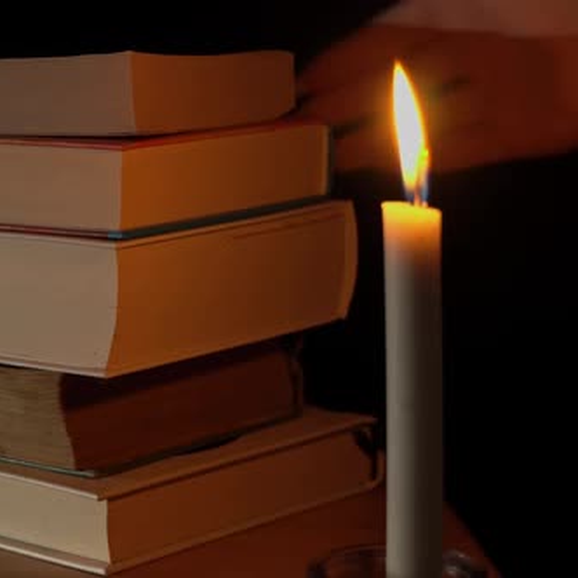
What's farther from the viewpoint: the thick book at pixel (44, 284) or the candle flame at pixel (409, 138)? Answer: the thick book
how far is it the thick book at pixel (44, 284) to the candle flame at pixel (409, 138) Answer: 17.2 cm
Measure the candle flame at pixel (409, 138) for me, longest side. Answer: 4.8 cm
